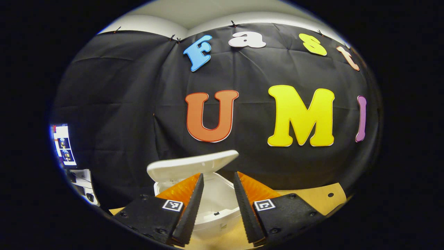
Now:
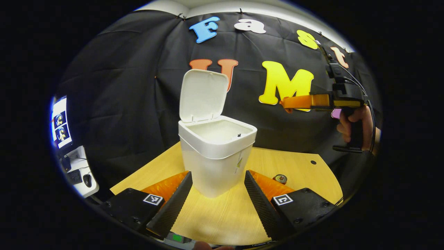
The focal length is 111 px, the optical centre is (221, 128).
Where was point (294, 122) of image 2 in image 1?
[315, 162]
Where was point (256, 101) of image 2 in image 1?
[265, 146]
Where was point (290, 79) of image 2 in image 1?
[307, 106]
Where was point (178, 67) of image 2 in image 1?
[175, 104]
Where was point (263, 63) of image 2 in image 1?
[270, 90]
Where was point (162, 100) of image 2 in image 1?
[162, 140]
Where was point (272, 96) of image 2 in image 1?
[285, 135]
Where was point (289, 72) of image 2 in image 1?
[303, 96]
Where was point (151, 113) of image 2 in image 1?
[152, 153]
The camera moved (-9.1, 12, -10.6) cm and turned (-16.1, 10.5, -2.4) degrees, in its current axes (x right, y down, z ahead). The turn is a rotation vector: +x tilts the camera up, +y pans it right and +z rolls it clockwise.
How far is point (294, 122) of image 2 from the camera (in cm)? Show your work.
Same point in image 1: (315, 162)
Lens distortion: too large to triangulate
Estimated depth ≈ 56.4 cm
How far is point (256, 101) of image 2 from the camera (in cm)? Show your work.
Same point in image 1: (265, 146)
Lens distortion: too large to triangulate
Estimated depth ≈ 58.8 cm
